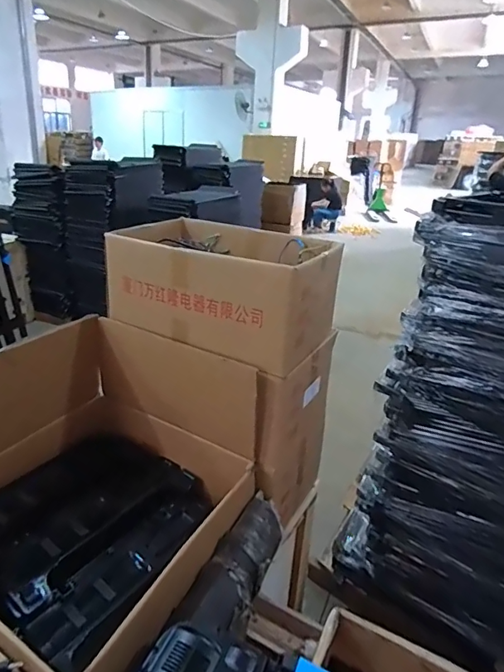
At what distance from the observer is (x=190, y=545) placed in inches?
35.88

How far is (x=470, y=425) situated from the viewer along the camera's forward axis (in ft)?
4.53

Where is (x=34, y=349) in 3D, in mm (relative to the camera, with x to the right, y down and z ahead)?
(-539, 32, 1081)

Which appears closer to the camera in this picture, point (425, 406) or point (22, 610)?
point (22, 610)

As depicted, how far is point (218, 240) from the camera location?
139.9cm

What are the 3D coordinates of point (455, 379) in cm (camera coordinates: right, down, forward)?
(58.9, 12.0, 136.7)

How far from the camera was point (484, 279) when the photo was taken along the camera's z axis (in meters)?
1.28

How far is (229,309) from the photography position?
3.396 ft

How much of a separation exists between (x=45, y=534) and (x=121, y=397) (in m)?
0.41

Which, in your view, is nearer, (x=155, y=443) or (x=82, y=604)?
(x=82, y=604)

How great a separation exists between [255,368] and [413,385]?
2.028 ft

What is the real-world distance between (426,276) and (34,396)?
1.14 meters

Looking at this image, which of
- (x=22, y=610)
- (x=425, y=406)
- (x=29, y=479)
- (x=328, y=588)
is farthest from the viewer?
(x=328, y=588)

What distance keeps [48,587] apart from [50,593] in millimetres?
12

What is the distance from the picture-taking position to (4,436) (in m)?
1.10

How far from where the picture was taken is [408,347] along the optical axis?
4.642 feet

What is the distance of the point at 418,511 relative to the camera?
5.167 feet

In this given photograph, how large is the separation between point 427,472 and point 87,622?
108.6 cm

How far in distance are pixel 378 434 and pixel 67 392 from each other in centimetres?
101.0

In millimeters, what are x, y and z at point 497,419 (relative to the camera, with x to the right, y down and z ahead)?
(686, 226, 1345)

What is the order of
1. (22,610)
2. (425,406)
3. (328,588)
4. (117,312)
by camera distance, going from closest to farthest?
1. (22,610)
2. (117,312)
3. (425,406)
4. (328,588)

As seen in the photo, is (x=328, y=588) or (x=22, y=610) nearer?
(x=22, y=610)

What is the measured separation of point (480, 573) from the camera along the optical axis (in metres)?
1.51
